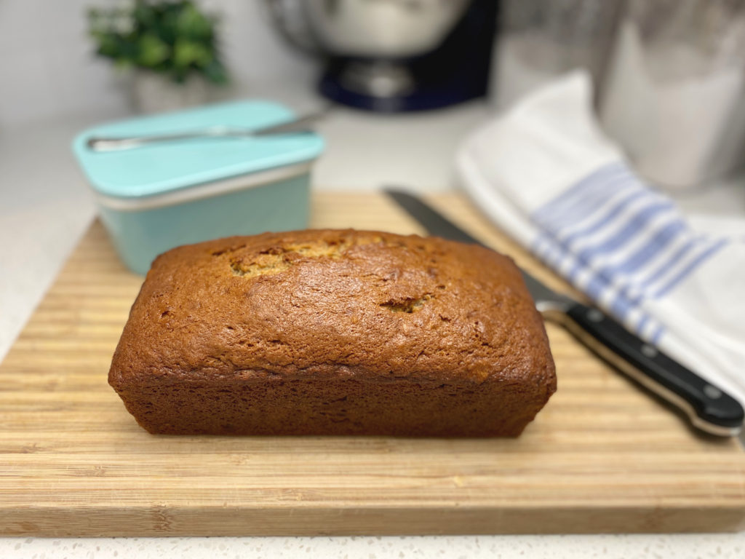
<question>How far are the teal butter dish at (199, 179) and the butter dish lid at (193, 152) from each other?</question>
<answer>It's about 3.4 cm.</answer>
<question>How far are the loaf of banana bread at (332, 338) and the white planter pot at (167, 92) from each other?</question>
<answer>It's about 39.4 cm.</answer>
<question>what is distance of the teal butter dish to the camera</question>
<answer>Looks like 49.4 cm.</answer>
<question>The loaf of banana bread: how wide?</question>
<answer>10.8 cm or so.</answer>
<question>real length of the white planter pot?</question>
<answer>7.5 cm.</answer>
